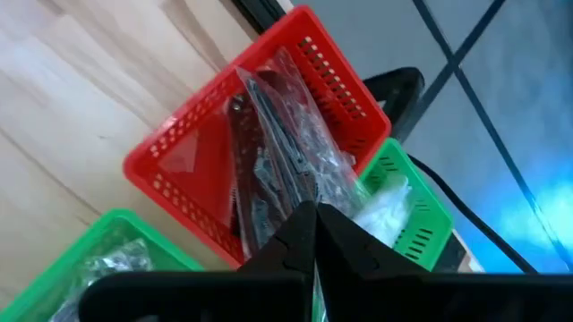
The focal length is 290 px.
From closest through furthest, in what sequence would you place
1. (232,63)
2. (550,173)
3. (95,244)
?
(95,244)
(232,63)
(550,173)

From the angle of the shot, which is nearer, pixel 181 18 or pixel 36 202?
pixel 36 202

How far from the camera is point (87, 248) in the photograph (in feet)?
0.454

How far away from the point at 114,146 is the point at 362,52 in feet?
4.510

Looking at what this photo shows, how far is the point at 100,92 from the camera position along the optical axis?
187 mm

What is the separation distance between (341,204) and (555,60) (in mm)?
3049

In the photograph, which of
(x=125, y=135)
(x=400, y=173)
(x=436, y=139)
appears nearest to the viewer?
(x=125, y=135)

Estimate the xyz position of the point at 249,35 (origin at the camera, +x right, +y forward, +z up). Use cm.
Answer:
(-3.0, 23.3, 10.2)

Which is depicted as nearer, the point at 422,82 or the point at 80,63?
the point at 80,63

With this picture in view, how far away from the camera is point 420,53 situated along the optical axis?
1.564m

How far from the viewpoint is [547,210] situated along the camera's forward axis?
7.286 feet

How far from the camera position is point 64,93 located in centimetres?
17.8

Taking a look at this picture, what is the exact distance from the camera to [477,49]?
5.925ft

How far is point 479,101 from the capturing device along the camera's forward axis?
1.810 m

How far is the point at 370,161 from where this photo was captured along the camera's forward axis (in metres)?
0.213

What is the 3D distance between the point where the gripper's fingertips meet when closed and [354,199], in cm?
9.1

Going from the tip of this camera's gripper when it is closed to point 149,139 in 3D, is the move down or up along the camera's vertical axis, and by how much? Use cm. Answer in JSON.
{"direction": "up", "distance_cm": 3.0}

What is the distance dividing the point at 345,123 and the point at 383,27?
1.424 metres

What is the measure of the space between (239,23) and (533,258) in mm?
2772

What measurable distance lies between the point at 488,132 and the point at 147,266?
2187mm

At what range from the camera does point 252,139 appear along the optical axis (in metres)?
0.198

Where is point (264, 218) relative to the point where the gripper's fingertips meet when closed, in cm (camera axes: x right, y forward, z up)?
(-2.4, 6.9, -1.6)

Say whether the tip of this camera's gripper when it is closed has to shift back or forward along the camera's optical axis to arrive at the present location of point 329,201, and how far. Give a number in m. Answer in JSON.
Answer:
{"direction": "forward", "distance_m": 0.081}

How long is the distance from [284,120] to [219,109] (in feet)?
0.177

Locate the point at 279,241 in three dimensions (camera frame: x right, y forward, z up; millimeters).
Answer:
(-2, 72, -20)

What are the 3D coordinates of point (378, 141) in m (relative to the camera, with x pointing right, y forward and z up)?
(0.069, 0.218, 0.015)

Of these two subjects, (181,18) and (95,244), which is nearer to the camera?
(95,244)
